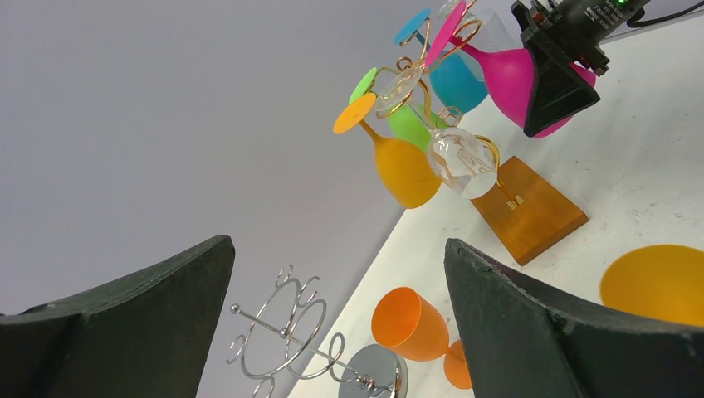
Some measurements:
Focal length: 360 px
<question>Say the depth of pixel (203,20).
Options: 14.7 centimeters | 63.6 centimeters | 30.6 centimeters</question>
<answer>63.6 centimeters</answer>
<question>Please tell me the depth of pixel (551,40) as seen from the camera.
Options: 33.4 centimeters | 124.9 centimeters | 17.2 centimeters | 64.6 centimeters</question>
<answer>33.4 centimeters</answer>
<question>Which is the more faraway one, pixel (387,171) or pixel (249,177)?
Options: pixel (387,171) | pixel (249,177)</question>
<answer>pixel (249,177)</answer>
